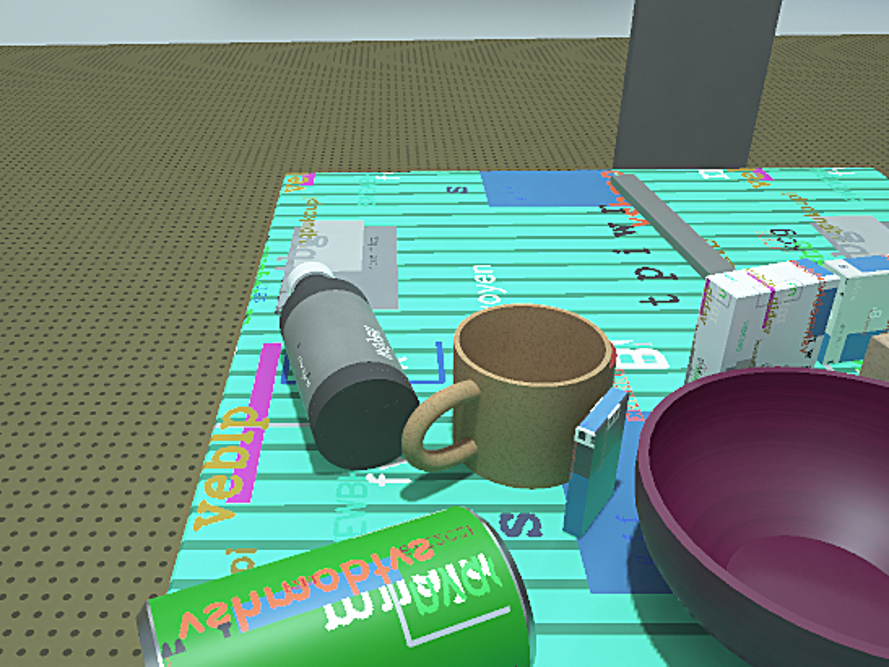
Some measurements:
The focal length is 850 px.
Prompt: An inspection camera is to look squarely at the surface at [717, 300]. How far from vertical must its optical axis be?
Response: 90°.

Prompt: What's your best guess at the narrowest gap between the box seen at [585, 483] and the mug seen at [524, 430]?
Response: 0.3in.

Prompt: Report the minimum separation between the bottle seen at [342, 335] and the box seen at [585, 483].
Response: 3.1in.

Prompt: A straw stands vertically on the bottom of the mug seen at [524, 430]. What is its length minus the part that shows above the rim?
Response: 2.2in.

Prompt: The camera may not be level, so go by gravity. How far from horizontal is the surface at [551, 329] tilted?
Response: 89°.

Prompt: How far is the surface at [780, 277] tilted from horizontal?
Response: 0°.

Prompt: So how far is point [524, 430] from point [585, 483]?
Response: 1.5in.

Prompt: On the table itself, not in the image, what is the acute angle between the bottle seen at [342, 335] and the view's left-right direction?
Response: 71°.

